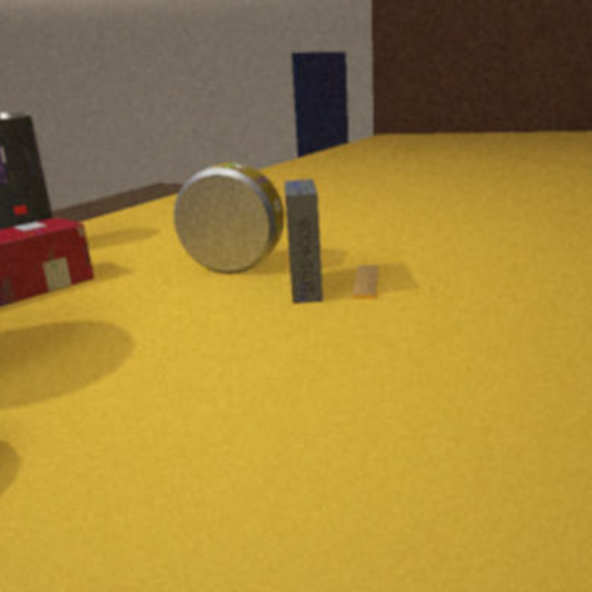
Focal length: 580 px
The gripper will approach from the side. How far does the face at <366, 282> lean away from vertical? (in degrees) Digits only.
90

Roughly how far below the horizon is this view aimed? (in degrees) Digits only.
21

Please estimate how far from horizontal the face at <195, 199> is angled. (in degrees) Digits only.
90

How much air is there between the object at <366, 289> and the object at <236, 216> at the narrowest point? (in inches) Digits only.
3

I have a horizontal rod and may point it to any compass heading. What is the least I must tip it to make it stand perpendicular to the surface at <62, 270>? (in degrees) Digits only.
0

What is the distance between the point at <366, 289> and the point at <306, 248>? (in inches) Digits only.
2

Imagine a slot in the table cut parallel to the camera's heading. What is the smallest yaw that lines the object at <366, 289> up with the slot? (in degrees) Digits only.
11

